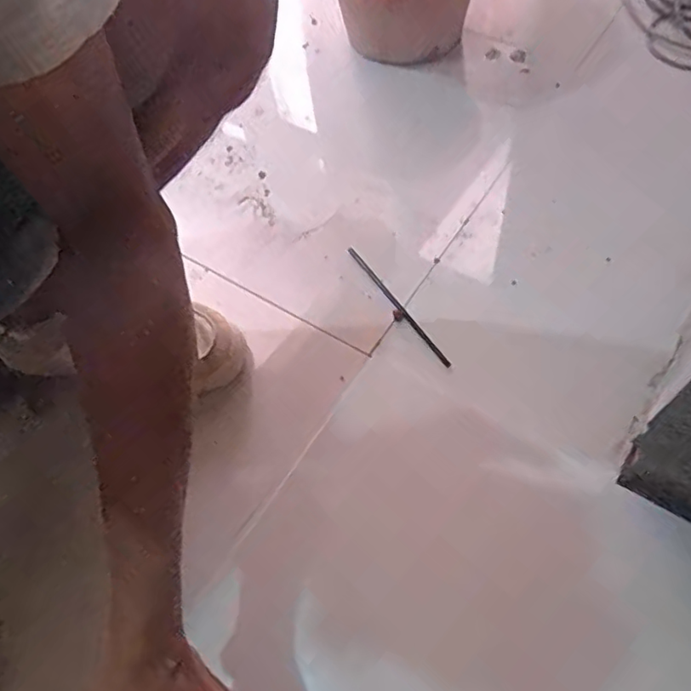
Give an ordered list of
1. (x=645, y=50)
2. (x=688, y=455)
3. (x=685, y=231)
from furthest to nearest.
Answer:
(x=685, y=231), (x=645, y=50), (x=688, y=455)

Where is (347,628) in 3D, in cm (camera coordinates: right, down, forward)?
(0.4, 34.3, 68.2)

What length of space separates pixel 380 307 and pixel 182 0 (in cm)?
36.6

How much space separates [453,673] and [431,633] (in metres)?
0.048

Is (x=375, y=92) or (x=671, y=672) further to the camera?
(x=375, y=92)

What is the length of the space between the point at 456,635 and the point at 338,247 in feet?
1.609

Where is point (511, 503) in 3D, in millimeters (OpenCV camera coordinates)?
(189, 179, 626)

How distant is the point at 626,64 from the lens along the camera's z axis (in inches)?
35.77

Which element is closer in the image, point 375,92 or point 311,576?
point 311,576

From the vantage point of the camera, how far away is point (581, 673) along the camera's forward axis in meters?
0.609

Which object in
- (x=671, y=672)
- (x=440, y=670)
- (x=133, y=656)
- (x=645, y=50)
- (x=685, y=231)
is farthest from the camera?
(x=685, y=231)

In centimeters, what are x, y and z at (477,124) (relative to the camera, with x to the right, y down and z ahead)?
(23.2, -38.3, 96.8)

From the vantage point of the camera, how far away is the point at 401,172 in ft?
3.133

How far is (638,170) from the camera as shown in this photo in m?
0.997

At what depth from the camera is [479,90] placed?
3.077 ft

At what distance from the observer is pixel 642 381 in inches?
24.51

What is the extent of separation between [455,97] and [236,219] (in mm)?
468

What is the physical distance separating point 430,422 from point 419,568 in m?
0.185

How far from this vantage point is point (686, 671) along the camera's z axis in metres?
0.555

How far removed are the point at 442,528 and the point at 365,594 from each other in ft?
0.424

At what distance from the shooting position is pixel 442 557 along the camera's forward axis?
66.8cm

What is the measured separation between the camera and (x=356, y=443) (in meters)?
0.700
